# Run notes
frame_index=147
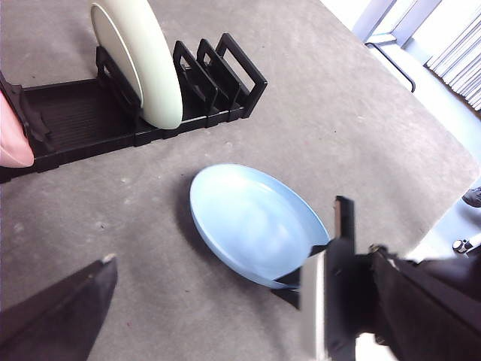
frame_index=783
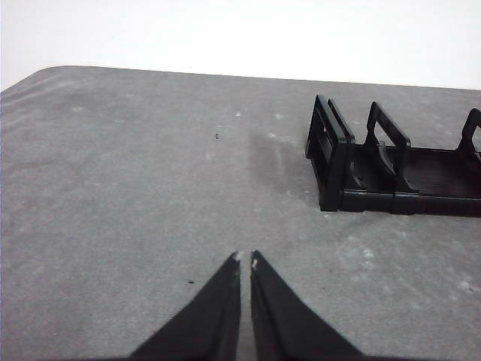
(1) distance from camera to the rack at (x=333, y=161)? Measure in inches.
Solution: About 12.4 inches
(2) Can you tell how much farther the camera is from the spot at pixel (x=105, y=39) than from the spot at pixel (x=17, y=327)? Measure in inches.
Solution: About 17.9 inches
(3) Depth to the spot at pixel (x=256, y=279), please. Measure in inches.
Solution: About 3.9 inches
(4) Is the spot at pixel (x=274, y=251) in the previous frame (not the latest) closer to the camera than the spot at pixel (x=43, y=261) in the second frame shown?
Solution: Nope
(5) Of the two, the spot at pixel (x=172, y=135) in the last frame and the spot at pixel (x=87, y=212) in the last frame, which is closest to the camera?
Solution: The spot at pixel (x=87, y=212) in the last frame
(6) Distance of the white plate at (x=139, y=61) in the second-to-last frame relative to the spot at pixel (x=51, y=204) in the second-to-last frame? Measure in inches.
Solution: About 7.3 inches
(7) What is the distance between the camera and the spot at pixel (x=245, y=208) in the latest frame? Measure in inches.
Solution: About 13.3 inches
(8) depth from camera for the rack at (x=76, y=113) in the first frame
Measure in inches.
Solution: About 17.8 inches
